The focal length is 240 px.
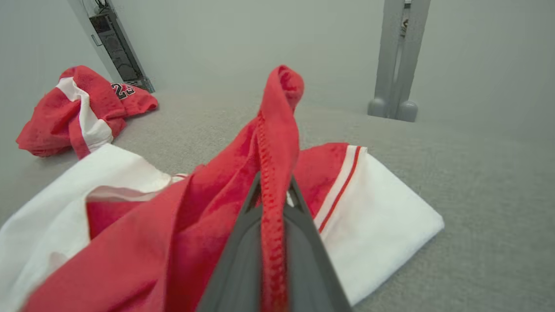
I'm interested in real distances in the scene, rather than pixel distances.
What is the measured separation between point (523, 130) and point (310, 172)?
0.525 meters

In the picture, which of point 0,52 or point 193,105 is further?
point 0,52

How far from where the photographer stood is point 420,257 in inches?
6.56

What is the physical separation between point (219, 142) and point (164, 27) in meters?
0.728

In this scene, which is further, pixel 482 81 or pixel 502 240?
pixel 482 81

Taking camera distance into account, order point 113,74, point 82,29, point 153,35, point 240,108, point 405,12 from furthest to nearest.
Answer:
1. point 153,35
2. point 113,74
3. point 82,29
4. point 405,12
5. point 240,108

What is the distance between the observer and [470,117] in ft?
1.700

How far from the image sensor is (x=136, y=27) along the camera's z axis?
0.877 m

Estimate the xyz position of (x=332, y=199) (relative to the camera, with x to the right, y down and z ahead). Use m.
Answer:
(0.046, 0.037, 0.206)

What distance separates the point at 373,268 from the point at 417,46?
495 mm

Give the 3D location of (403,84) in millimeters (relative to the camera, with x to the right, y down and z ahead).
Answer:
(280, -158, 551)

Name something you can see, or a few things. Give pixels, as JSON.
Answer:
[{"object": "garment", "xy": [273, 178]}]

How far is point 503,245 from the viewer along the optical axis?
0.167 meters

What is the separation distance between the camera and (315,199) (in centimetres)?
20.6

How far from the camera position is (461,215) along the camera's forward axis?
18.8 cm

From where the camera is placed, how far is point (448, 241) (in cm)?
17.3

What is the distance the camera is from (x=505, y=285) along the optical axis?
0.147 metres

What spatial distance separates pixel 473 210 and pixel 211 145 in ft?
0.870
